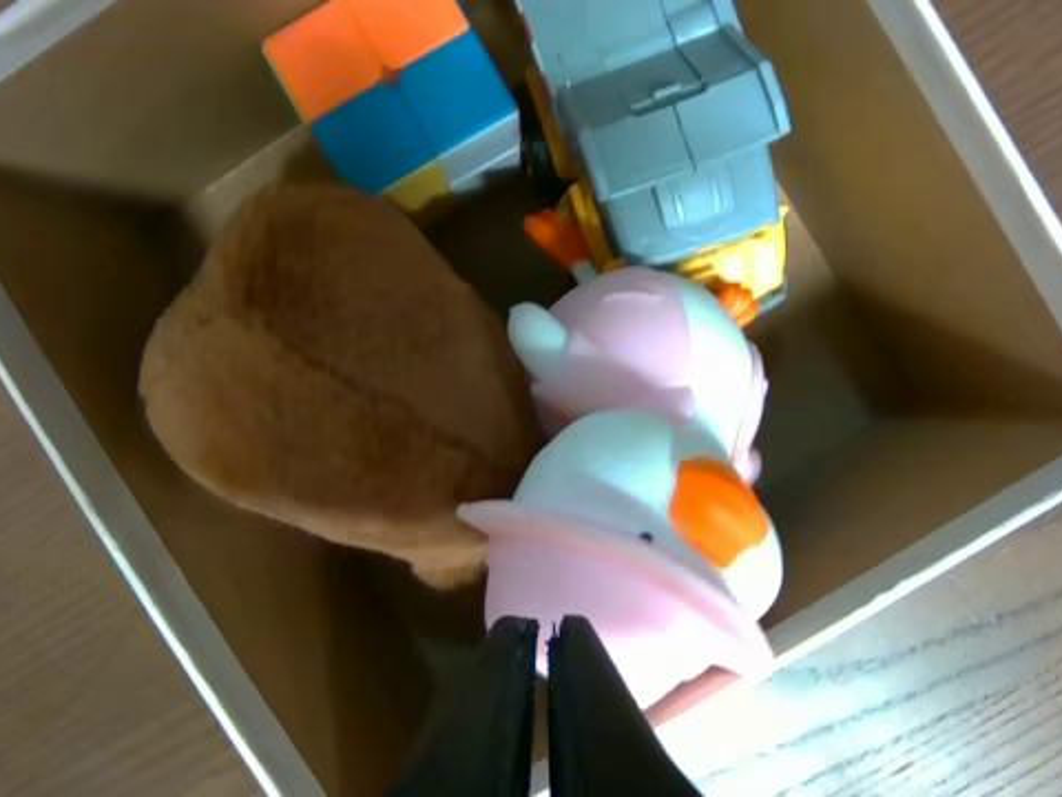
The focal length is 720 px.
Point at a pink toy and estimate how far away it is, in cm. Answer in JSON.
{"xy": [640, 346], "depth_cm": 15.1}
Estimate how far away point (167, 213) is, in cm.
23.7
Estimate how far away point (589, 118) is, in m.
0.159
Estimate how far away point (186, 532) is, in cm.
16.0
